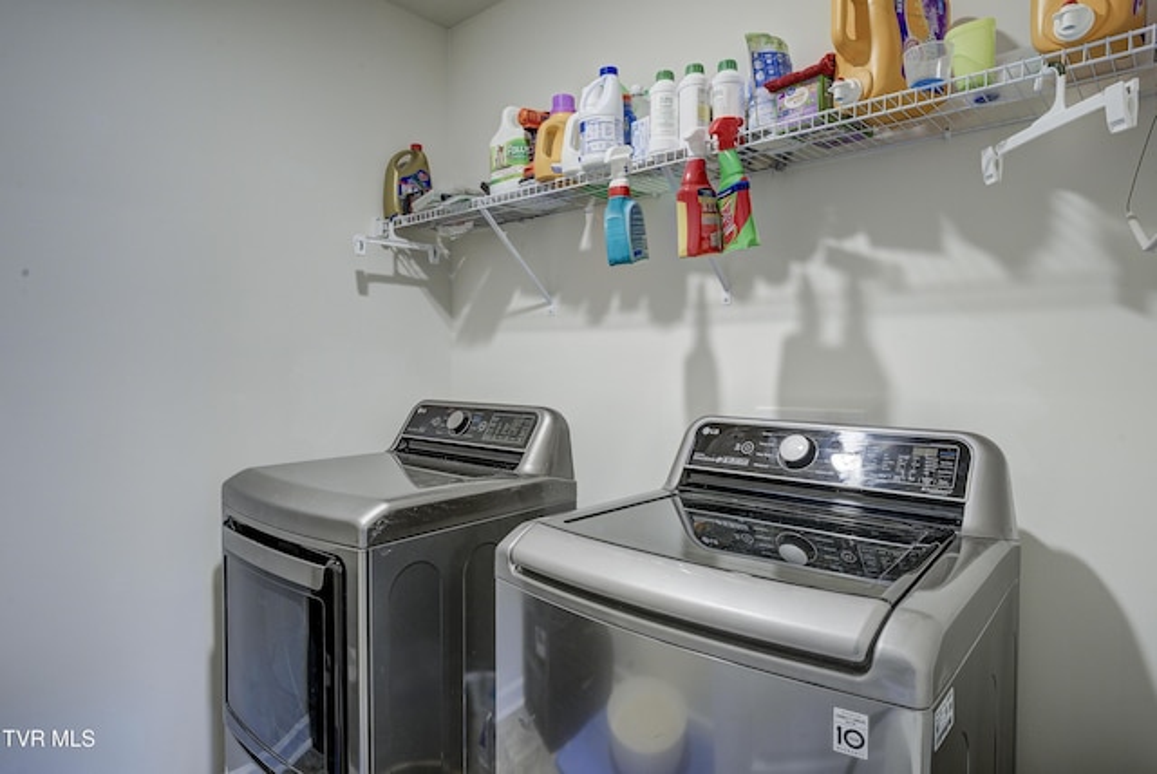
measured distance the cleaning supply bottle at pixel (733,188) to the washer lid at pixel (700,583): 0.89 meters
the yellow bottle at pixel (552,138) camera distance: 2.11 meters
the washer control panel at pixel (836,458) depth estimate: 1.62 meters
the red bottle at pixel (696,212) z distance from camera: 1.71 meters
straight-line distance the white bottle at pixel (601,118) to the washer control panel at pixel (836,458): 0.98 meters
